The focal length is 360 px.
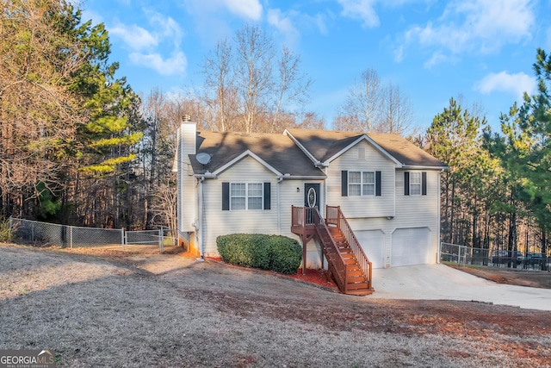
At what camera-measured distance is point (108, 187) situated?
30266 millimetres

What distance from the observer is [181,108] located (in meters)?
34.3

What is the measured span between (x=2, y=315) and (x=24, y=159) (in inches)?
478

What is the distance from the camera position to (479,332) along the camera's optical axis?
669 centimetres

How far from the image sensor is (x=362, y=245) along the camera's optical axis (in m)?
18.0

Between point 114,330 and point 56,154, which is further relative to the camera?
point 56,154

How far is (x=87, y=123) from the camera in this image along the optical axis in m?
19.3

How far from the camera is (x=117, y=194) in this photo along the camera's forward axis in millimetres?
31562

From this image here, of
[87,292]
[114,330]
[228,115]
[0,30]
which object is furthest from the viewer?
[228,115]

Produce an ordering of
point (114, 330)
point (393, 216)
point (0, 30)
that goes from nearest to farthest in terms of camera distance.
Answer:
point (114, 330) → point (0, 30) → point (393, 216)

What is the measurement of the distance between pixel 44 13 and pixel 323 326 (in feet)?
54.5

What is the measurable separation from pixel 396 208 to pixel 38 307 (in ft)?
52.8

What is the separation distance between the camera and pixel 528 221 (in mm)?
27547

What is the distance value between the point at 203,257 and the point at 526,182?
681 inches

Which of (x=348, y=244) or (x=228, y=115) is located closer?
(x=348, y=244)

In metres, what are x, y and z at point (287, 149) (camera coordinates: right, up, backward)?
(0.62, 1.84, -19.09)

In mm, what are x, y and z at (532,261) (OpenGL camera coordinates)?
(18491, -5575, -25781)

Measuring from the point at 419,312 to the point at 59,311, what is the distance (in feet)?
25.0

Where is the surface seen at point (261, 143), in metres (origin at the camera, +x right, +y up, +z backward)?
(-0.76, 2.17, -19.19)

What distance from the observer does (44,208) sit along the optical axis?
19.1 meters

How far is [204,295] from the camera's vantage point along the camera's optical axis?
837cm

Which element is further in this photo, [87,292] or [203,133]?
[203,133]

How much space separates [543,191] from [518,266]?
15691 mm
